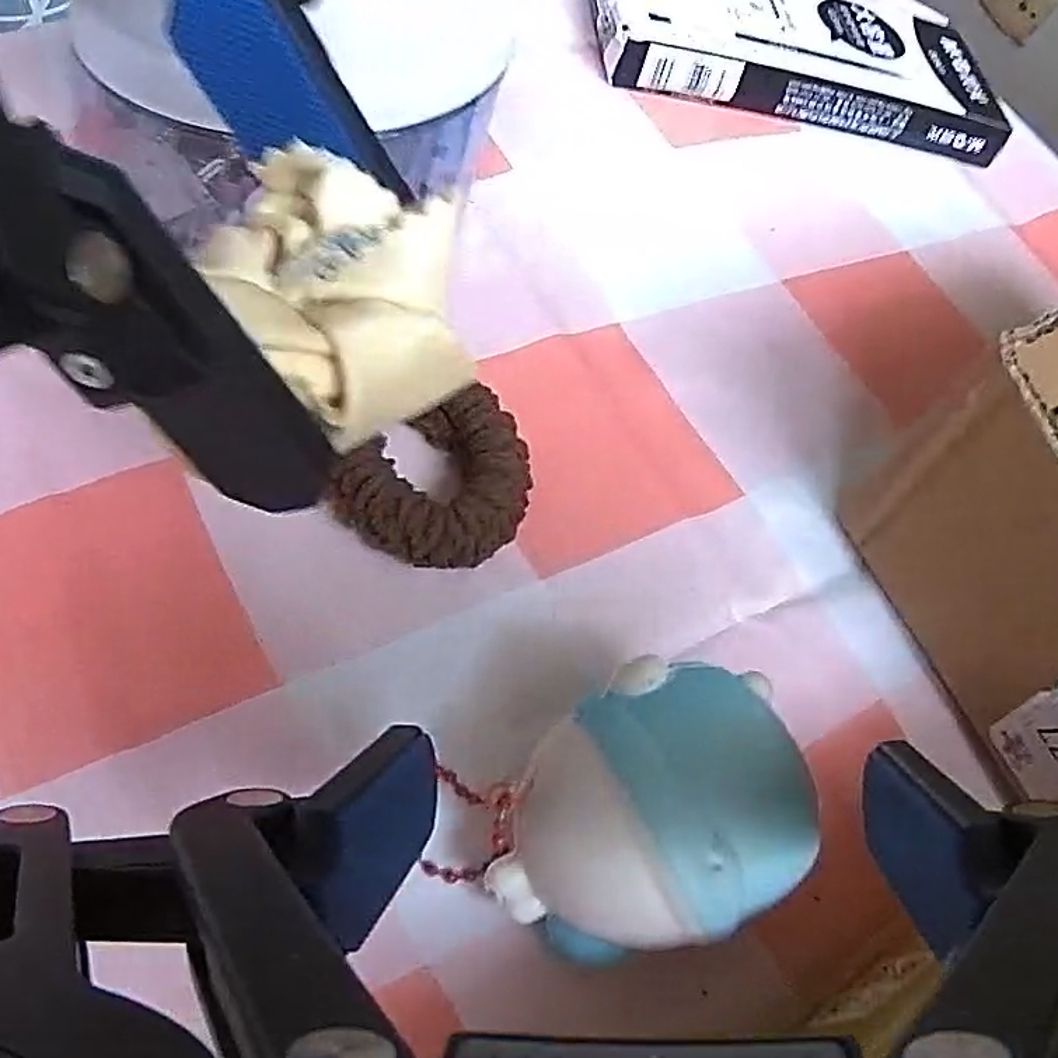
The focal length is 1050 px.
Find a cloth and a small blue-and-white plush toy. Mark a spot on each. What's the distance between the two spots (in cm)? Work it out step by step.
Cloth: at (365, 351), depth ~ 12.9 cm
Small blue-and-white plush toy: at (673, 813), depth ~ 14.6 cm
Difference in the image plane ~ 7.5 cm
Depth difference = 14.6 - 12.9 = 1.7 cm
Total distance = sqrt(difference in the image plane**2 + depth difference**2) = sqrt(7.5**2 + 1.7**2) = 7.7 cm
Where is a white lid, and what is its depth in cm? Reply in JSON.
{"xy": [407, 16], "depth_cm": 18.5}
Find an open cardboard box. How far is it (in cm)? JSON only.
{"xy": [953, 517], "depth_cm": 20.9}
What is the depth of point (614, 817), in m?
0.146
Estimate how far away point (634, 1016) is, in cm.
17.0
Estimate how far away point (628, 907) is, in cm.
14.6
